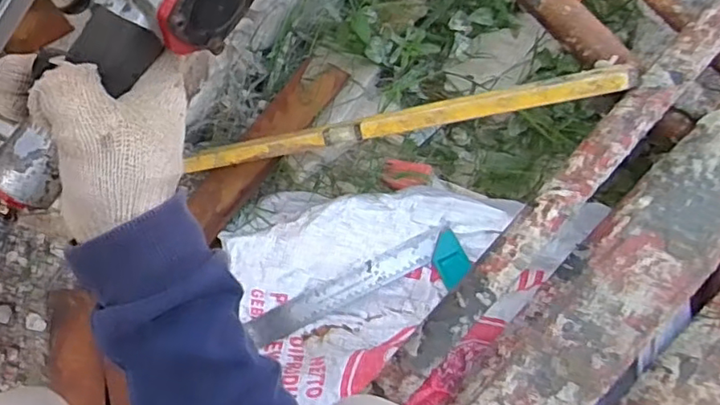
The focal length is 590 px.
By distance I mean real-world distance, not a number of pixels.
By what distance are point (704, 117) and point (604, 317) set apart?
235 mm

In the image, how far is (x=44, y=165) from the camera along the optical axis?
315 mm

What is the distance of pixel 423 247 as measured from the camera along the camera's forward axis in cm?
77.2

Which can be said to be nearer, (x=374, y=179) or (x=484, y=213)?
(x=484, y=213)

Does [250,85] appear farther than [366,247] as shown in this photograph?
Yes

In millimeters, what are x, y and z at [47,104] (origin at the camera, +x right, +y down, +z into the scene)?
(-160, -51, 283)

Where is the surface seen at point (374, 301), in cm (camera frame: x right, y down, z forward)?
(1.4, 12.7, 76.0)

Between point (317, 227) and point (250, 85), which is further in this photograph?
point (250, 85)

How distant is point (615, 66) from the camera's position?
70.0 cm

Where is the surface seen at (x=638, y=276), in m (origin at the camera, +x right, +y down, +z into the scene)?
(0.264, 0.074, 0.634)

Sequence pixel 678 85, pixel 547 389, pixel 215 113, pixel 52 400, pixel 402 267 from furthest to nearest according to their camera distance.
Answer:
pixel 215 113 → pixel 402 267 → pixel 678 85 → pixel 547 389 → pixel 52 400

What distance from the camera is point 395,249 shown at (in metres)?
0.769

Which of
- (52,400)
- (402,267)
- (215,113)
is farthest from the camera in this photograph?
(215,113)

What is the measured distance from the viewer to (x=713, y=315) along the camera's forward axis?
637mm

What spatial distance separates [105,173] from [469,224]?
0.557 m

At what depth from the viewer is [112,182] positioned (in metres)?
0.296

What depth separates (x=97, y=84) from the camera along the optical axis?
29.2 cm

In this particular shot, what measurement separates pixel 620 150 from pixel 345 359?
36.2cm

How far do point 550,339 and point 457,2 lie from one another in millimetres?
612

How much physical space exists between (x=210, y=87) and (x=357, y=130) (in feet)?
0.870

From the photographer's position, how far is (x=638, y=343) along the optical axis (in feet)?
2.053

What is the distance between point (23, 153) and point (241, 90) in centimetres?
60.1

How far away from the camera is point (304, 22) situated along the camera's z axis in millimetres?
985
